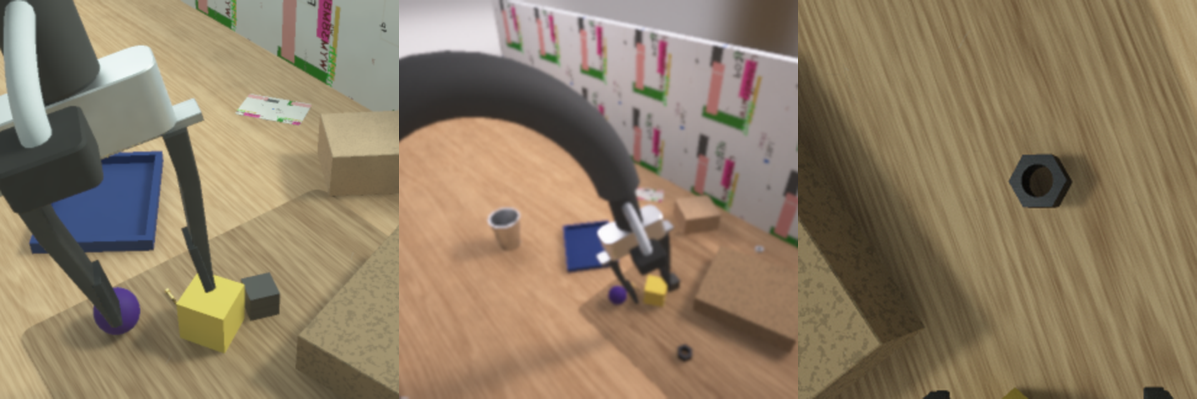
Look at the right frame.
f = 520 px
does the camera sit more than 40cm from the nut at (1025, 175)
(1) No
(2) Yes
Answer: 1
